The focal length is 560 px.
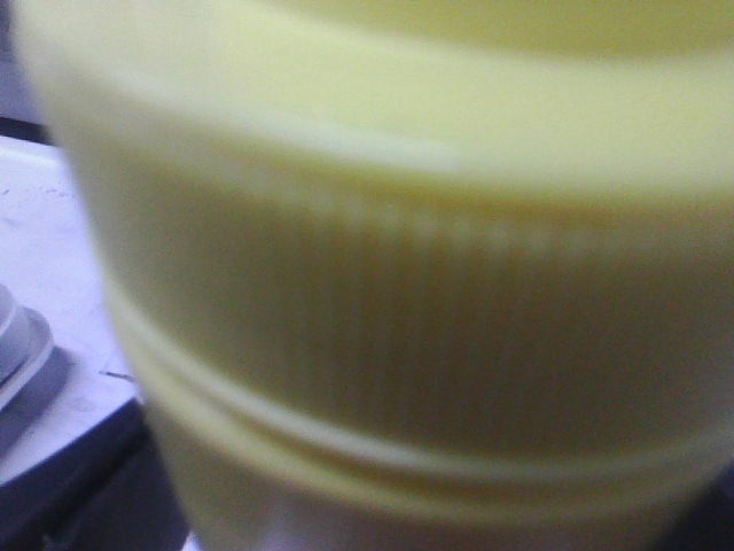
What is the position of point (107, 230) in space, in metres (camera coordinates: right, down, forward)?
(-0.074, -0.009, 0.163)

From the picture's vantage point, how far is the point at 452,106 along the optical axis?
0.202 m

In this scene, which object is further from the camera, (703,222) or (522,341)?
(703,222)

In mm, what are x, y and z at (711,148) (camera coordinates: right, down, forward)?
(133, -43, 217)

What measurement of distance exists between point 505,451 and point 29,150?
1.102 ft

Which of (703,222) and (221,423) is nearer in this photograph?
(221,423)

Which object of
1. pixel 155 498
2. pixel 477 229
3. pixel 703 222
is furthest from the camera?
pixel 703 222

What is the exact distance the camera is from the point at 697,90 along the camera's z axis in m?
0.266

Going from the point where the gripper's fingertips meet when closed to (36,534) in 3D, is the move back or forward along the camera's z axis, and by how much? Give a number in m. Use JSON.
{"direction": "back", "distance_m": 0.050}

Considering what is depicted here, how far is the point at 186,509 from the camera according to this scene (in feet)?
0.366

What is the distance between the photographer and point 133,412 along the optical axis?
97mm

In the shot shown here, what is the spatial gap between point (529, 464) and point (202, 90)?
141 mm

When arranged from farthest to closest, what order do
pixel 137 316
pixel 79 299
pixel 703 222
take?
pixel 79 299 → pixel 703 222 → pixel 137 316

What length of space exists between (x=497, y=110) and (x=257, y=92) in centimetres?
8.5

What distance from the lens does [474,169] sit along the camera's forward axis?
13.8 cm

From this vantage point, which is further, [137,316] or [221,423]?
[137,316]

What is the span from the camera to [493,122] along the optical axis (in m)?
0.195

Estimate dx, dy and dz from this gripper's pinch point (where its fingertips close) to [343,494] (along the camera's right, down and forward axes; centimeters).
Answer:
(-0.7, 0.9, -1.6)

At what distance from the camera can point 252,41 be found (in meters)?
0.230

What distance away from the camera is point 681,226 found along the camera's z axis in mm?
166

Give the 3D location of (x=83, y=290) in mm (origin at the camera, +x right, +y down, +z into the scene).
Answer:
(-123, 13, 249)

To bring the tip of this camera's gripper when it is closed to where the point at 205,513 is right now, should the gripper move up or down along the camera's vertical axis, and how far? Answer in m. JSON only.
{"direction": "down", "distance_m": 0.019}

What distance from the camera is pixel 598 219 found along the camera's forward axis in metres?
0.141

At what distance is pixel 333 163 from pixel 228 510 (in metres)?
0.077

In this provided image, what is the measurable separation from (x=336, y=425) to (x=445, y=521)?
0.025 m

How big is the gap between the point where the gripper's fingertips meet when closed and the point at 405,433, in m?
0.012

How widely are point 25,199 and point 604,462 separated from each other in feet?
0.996
